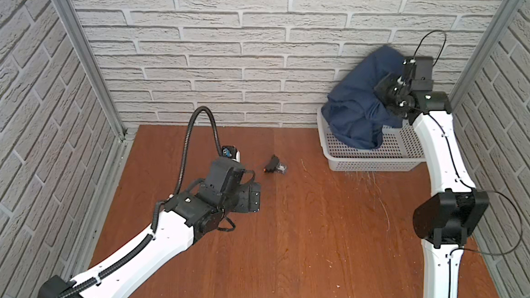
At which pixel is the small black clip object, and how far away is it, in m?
(274, 165), 1.123 m
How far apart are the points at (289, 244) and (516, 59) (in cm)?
80.5
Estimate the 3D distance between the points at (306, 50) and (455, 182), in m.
0.621
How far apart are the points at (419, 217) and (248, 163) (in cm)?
61.6
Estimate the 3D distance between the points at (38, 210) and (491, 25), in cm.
132.7
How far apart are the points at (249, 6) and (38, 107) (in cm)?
60.4
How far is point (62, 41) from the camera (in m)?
0.922
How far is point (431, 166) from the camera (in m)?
0.660
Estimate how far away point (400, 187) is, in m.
1.098
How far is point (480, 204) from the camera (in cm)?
59.4
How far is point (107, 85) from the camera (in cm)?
111.4
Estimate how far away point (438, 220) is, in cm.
61.7
